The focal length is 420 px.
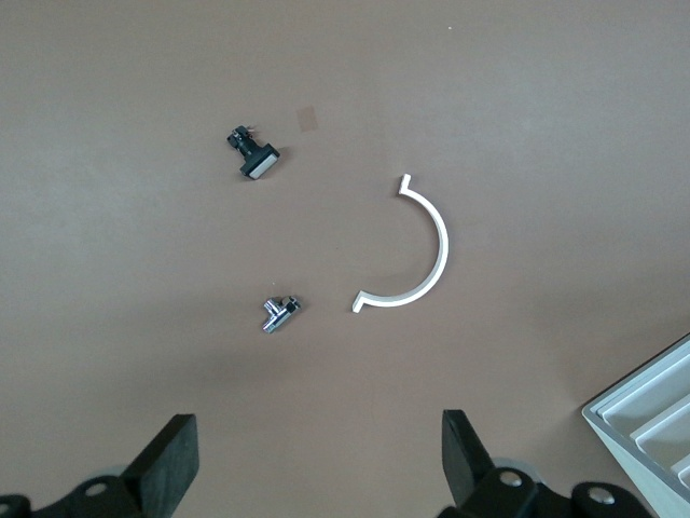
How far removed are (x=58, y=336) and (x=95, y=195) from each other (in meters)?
0.209

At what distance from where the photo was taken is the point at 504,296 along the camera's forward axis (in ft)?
1.891

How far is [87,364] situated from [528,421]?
2.105ft

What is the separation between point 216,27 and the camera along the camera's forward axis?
528 mm

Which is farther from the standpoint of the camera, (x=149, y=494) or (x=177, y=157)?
(x=177, y=157)

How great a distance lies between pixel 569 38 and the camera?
20.78 inches

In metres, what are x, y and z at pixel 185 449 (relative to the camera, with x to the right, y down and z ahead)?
(-0.055, 0.063, 0.141)

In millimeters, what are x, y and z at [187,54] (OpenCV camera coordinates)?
(-207, -269, 533)

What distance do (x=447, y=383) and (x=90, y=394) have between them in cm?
51.8

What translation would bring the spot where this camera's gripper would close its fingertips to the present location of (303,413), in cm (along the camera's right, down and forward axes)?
(-5.5, 15.5, 44.0)

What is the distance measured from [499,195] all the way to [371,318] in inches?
9.44

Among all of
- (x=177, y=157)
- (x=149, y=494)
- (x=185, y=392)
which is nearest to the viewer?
(x=149, y=494)

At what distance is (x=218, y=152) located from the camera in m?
0.551

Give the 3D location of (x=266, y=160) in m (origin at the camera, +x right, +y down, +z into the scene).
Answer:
(-0.103, -0.131, 0.527)

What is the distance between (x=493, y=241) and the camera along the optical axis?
56.6cm

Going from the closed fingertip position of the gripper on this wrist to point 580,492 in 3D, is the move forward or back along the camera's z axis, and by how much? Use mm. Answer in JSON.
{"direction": "back", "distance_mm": 67}

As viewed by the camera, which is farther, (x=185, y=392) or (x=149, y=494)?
(x=185, y=392)

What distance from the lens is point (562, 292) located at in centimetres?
57.5

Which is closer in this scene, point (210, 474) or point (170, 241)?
point (170, 241)

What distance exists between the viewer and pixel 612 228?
22.11 inches

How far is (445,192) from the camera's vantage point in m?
0.557

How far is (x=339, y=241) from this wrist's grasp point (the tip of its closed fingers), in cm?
41.3

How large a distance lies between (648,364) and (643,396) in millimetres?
48

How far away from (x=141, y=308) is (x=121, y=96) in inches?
11.15

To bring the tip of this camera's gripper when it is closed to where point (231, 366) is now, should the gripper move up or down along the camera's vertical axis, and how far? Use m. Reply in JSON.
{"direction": "down", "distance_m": 0.084}

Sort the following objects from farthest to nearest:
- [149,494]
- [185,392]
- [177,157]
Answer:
[185,392]
[177,157]
[149,494]

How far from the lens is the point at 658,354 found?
58.8 cm
